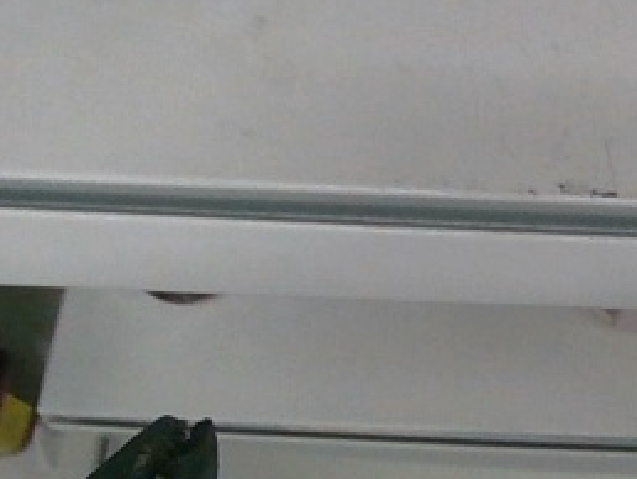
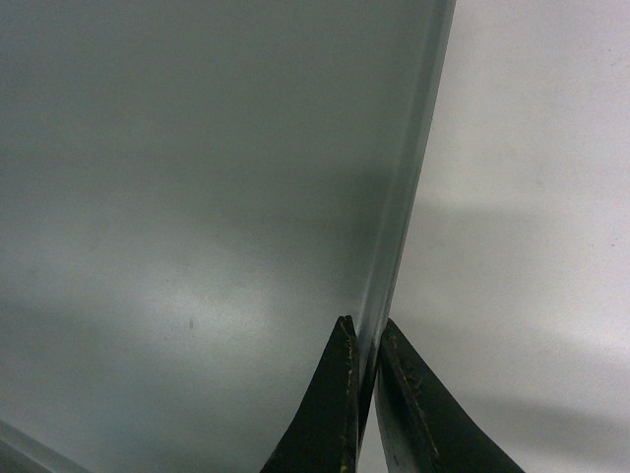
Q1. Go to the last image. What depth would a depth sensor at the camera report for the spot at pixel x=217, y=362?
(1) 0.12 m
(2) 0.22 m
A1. (1) 0.12 m

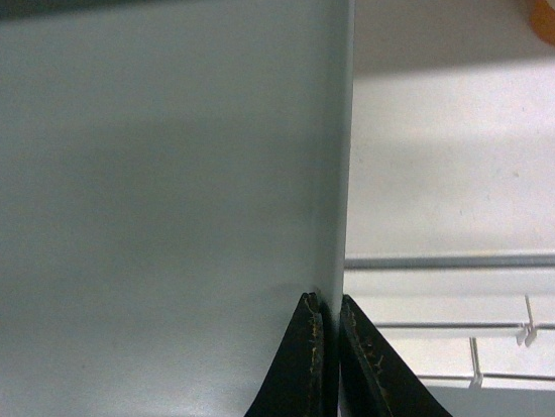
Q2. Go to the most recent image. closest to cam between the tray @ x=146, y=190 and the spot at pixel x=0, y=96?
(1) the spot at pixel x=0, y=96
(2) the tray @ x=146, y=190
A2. (2) the tray @ x=146, y=190

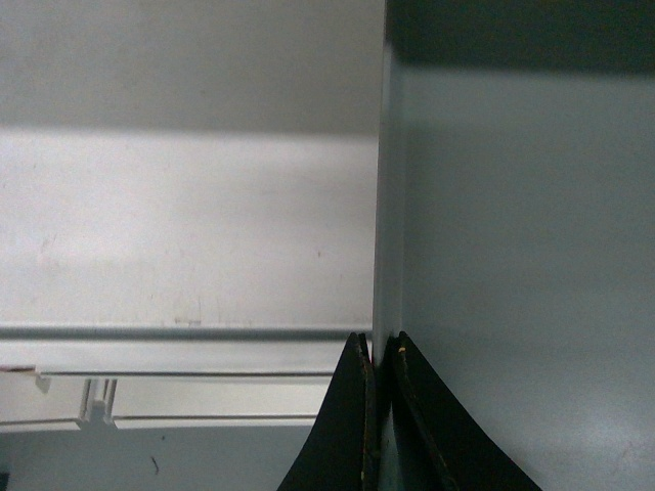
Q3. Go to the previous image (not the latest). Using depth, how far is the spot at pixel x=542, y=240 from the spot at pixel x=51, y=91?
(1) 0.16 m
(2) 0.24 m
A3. (2) 0.24 m

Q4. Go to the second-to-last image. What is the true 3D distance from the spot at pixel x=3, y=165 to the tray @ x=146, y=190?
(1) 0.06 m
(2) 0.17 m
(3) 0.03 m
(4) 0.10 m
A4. (1) 0.06 m

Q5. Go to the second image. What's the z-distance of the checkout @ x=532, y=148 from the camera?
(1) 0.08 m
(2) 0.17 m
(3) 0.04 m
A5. (2) 0.17 m

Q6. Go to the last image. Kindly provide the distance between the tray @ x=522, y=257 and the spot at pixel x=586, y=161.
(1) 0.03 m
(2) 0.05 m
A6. (1) 0.03 m

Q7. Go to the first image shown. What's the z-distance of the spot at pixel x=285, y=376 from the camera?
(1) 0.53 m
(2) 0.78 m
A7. (1) 0.53 m

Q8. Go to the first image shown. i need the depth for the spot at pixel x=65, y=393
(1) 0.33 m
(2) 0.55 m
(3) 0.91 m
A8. (2) 0.55 m

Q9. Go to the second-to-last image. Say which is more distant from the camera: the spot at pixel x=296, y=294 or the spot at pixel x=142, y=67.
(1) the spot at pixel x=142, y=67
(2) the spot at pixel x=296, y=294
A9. (1) the spot at pixel x=142, y=67

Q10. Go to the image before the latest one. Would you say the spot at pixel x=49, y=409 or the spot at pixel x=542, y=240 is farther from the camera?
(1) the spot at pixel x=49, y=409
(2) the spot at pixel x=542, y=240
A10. (2) the spot at pixel x=542, y=240

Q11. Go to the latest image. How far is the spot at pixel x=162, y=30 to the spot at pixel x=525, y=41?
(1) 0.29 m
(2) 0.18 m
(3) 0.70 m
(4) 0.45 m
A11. (1) 0.29 m

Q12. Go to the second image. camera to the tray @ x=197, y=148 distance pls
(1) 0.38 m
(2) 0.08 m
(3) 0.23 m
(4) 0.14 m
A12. (4) 0.14 m

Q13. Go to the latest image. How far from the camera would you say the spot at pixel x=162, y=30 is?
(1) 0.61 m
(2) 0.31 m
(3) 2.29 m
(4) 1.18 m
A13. (2) 0.31 m

